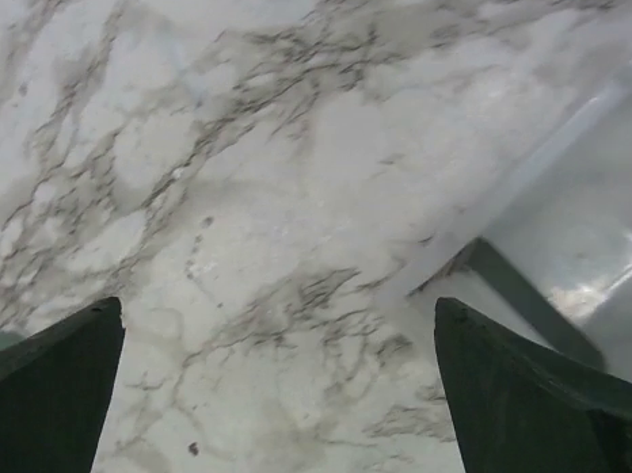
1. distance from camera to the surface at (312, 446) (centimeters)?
33.5 cm
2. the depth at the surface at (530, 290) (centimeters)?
29.1 cm
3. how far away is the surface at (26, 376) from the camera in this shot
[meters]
0.094 m
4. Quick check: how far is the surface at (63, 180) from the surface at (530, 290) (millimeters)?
309 mm
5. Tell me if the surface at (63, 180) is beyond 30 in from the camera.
no
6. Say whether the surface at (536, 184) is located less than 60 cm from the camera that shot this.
yes
